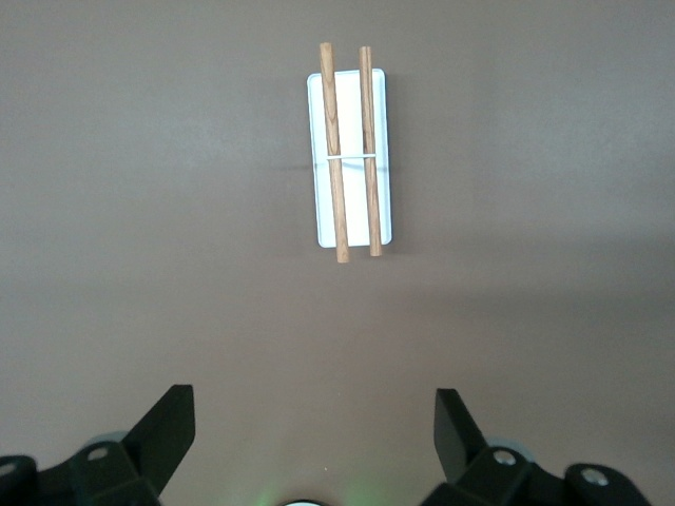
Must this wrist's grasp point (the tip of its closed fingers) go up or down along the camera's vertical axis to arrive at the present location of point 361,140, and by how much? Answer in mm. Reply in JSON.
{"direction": "up", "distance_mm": 224}

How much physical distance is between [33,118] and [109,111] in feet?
0.378

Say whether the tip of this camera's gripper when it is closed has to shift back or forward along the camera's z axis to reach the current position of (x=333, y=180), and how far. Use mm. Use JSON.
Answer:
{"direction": "forward", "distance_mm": 294}

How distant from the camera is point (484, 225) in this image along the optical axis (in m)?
0.588

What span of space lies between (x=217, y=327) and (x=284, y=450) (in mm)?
234

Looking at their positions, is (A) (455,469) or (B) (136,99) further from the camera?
(B) (136,99)

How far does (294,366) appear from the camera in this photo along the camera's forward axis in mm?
642

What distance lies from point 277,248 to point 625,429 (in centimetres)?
60.9

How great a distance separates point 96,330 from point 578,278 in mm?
744

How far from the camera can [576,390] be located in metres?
0.626

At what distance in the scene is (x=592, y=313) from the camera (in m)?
0.603

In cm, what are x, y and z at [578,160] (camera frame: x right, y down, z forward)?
(33.1, -13.5, 56.5)

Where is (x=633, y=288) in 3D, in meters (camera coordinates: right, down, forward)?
(0.429, 0.045, 0.594)

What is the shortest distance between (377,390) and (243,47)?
1.775 ft

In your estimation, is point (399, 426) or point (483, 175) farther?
point (399, 426)

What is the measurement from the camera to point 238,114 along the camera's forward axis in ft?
1.894

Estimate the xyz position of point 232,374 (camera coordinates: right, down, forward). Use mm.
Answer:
(-172, 187, 649)

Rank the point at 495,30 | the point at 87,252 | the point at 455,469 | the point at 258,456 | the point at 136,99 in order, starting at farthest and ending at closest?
the point at 258,456 → the point at 87,252 → the point at 136,99 → the point at 495,30 → the point at 455,469

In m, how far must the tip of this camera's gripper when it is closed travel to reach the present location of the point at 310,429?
0.543

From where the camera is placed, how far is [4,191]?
2.010 ft

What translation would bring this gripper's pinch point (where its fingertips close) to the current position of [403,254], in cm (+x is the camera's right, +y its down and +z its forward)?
(10.2, -6.7, 43.7)

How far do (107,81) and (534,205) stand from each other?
0.633m

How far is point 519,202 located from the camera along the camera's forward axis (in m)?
0.580

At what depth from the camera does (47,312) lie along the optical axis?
2.115 feet

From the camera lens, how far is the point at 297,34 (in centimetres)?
55.4

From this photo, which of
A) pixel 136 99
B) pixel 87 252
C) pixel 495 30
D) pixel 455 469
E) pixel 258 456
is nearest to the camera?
pixel 455 469

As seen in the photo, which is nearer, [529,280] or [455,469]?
[455,469]
